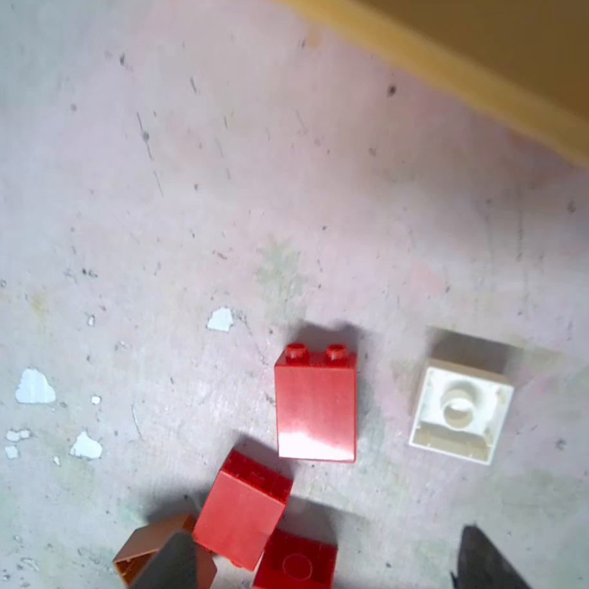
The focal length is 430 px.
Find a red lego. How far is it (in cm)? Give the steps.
Pixel: (315, 378)
Edges: (315, 353), (315, 459)
Size in pixels = 459 - 353 = 106 px
True size ≈ 4.1 cm
Depth = focal length · true size / size in pixels = 430 · 4.1 / 106 = 16.6 cm
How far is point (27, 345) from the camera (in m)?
0.206
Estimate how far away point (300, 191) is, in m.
0.171
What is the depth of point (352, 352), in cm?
18.0
